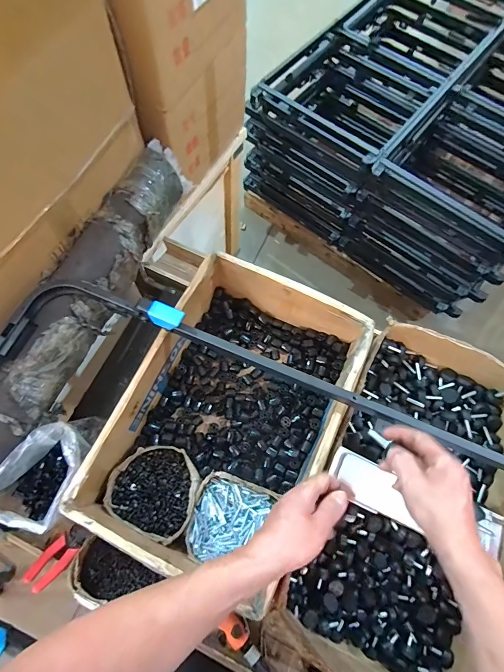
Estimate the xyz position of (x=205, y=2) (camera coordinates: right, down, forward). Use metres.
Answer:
(-0.085, -0.608, 0.685)

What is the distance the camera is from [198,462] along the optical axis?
689 mm

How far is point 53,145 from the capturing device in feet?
1.866

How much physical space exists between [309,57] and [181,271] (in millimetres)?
1077

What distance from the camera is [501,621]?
317 millimetres

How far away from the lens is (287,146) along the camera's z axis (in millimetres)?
1380

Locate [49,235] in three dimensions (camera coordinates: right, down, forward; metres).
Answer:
(-0.360, -0.177, 0.640)

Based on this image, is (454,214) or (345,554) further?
(454,214)

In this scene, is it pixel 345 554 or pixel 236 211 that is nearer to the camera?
pixel 345 554

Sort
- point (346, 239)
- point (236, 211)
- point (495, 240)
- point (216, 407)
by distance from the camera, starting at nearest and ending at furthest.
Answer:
point (216, 407)
point (495, 240)
point (236, 211)
point (346, 239)

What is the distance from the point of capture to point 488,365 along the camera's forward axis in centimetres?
71.7

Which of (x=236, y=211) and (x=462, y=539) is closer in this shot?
(x=462, y=539)

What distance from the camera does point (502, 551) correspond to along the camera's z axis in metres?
0.593

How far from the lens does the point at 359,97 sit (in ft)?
5.340

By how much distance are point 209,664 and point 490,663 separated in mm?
595

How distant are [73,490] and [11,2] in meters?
0.635

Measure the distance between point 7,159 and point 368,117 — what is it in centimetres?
162.1

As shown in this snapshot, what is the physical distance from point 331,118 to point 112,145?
140.2 cm

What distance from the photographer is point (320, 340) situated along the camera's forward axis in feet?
2.574

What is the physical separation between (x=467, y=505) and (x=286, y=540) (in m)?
0.199

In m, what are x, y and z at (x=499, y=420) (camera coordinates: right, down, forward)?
(0.510, 0.175, 0.747)

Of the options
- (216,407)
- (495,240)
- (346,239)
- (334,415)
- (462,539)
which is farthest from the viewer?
(346,239)

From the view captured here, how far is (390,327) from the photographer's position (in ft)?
2.350
